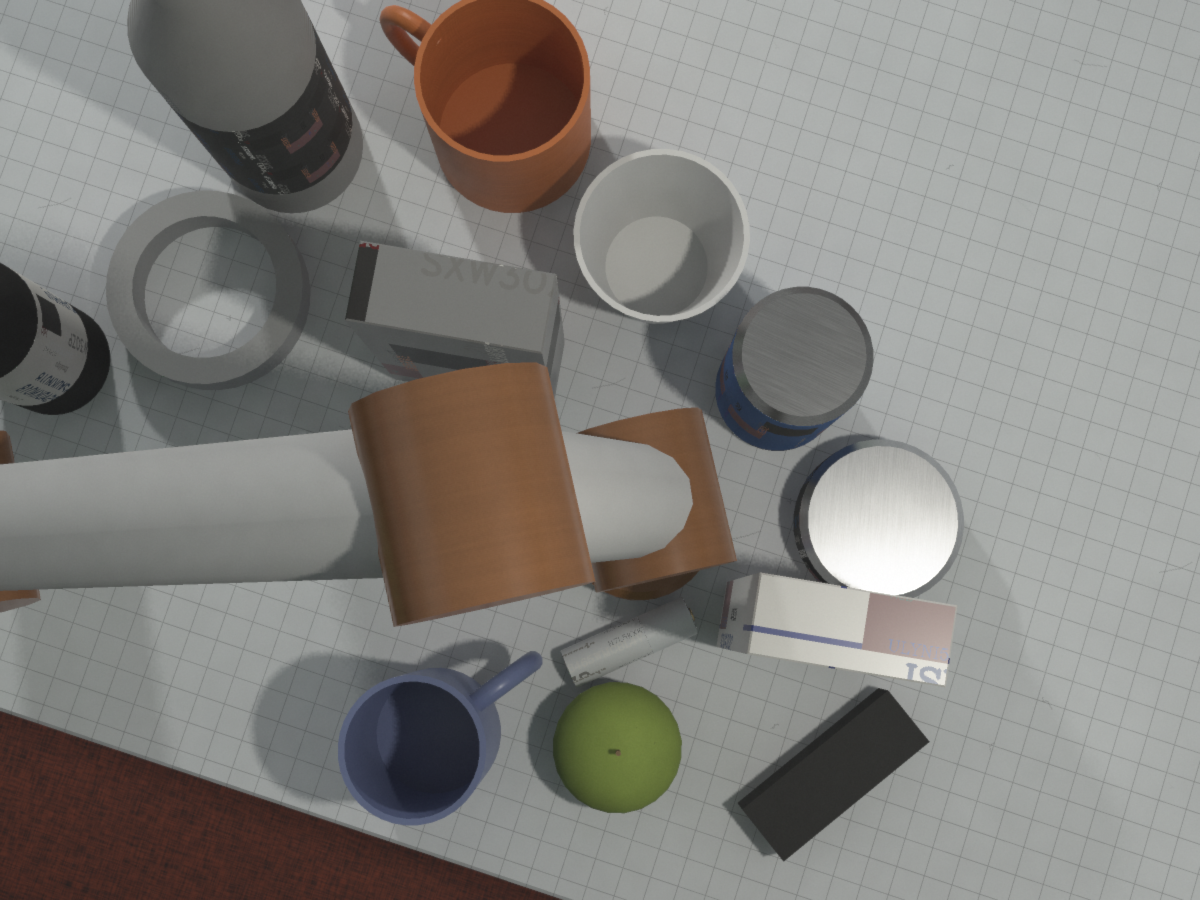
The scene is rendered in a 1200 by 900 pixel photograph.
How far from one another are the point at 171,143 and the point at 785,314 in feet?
1.190

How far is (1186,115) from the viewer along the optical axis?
899 mm

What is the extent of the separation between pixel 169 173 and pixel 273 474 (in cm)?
45.2

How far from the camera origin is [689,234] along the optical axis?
2.912ft

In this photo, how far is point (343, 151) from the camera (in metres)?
0.851

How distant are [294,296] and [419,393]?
1.414ft

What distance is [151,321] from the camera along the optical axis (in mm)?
886

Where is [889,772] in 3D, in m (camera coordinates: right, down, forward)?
(0.147, 0.164, 0.833)

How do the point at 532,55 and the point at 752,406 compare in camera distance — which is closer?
the point at 752,406

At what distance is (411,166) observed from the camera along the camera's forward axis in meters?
0.895

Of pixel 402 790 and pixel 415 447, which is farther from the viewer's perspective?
pixel 402 790

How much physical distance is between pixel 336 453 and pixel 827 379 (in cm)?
33.3

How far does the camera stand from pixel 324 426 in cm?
88.1

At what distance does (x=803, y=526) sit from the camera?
0.842 metres

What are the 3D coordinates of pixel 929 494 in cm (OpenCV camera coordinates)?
(16.9, 2.3, 84.2)

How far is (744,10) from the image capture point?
0.905m

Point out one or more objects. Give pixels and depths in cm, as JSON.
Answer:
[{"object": "can", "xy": [793, 368], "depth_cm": 76.1}, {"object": "mug", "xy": [500, 97], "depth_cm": 89.5}]
